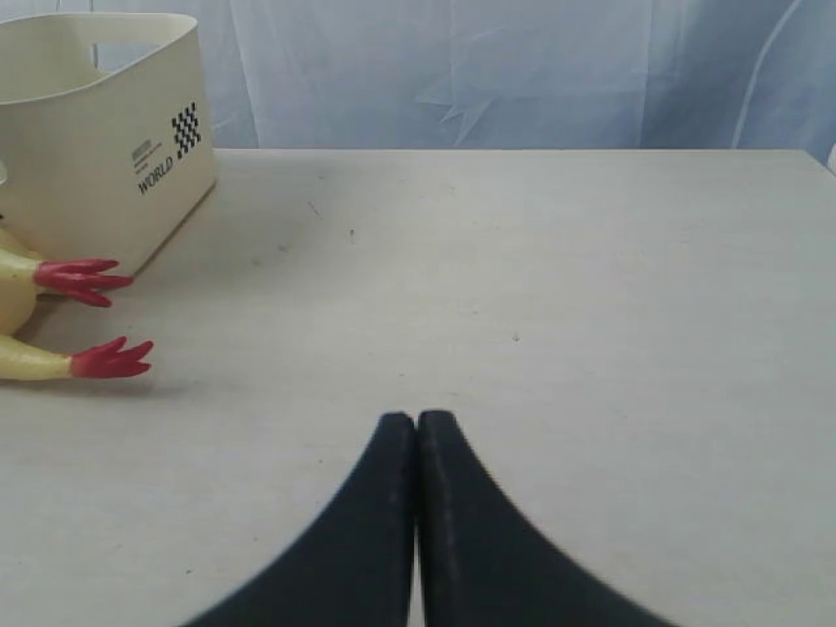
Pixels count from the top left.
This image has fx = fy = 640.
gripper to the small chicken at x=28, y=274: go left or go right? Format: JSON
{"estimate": "left"}

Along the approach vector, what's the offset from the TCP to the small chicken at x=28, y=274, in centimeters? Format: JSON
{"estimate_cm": 23.8}

